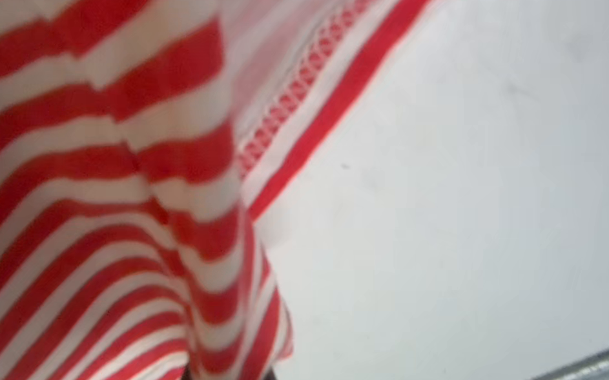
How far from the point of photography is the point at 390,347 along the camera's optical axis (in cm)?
16.7

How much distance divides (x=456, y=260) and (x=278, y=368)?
0.07 metres

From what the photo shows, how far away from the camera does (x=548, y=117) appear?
4.32 inches

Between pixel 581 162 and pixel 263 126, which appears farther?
pixel 581 162

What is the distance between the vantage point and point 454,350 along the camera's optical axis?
18.0cm

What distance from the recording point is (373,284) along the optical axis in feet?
0.45

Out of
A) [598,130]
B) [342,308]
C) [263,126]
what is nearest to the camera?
[263,126]

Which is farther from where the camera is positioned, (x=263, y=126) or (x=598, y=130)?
(x=598, y=130)

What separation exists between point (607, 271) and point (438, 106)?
4.15 inches

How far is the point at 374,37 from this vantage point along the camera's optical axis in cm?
7.5

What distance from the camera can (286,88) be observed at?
0.07 m

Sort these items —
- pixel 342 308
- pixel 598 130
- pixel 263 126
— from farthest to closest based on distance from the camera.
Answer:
pixel 342 308
pixel 598 130
pixel 263 126

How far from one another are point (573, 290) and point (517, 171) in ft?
0.24

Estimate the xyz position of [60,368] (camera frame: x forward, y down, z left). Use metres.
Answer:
(0.107, 0.043, 0.063)

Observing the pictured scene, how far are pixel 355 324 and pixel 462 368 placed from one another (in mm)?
66

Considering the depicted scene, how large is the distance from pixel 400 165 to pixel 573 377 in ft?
0.55

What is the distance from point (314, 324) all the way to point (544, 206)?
72 mm

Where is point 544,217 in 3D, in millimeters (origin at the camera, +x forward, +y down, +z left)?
(136, 6, -65)

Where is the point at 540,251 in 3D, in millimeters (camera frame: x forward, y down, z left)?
(148, 16, -69)

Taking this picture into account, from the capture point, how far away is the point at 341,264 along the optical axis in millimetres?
128

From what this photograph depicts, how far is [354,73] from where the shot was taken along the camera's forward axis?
0.258 ft

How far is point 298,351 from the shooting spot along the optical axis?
0.15 m
